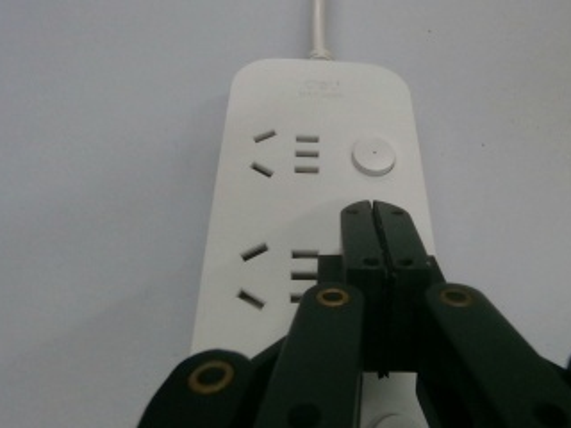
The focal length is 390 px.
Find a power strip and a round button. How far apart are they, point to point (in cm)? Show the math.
Power strip: at (320, 145), depth: about 13.0 cm
Round button: at (372, 148), depth: about 12.9 cm
Difference across the image: about 1.7 cm
Depth difference = 13.0 - 12.9 = 0.1 cm
Straight-line distance = sqrt(difference across the image^2 + depth difference^2) = sqrt(1.7^2 + 0.1^2) = 1.7 cm
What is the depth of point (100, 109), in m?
0.168
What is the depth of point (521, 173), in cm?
17.1
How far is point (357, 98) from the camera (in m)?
0.142
